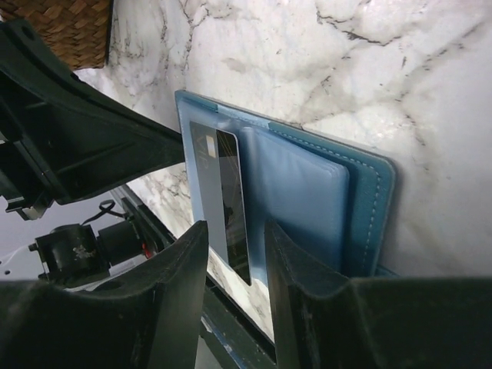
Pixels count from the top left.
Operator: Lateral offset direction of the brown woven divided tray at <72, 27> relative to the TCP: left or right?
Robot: left
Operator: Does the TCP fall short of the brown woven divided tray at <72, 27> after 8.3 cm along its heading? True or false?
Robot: true
